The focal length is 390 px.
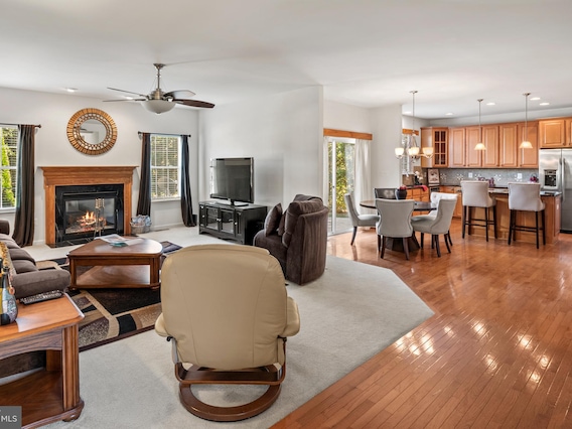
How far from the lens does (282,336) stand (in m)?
2.23

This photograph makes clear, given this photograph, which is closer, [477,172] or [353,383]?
[353,383]

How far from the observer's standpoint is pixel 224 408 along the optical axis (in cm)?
221

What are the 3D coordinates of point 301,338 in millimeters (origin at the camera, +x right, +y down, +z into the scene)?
(124, 997, 3164)

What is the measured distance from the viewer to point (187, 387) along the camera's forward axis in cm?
238

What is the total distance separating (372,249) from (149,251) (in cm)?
372

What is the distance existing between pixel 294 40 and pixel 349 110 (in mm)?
4326

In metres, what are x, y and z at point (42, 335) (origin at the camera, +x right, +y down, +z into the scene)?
(-1.25, 0.63, 1.99)

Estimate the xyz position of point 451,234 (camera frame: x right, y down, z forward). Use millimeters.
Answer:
(3317, 393, 8005)

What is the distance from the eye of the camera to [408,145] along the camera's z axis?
327 inches

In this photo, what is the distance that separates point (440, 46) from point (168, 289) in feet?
12.8

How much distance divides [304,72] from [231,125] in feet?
9.85

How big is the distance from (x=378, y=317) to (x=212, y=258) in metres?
2.14

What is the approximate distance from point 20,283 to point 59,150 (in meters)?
5.32

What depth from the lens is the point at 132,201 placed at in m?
7.94

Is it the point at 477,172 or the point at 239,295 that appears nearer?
the point at 239,295

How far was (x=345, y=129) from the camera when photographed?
8.10 metres

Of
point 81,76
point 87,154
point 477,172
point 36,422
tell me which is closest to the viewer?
point 36,422

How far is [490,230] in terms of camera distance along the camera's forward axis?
24.9 feet

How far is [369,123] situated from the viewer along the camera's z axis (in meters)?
8.70

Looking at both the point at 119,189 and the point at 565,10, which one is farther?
the point at 119,189

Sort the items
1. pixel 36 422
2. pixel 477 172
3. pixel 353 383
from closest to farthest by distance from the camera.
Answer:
pixel 36 422 → pixel 353 383 → pixel 477 172

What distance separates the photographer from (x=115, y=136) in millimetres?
7572
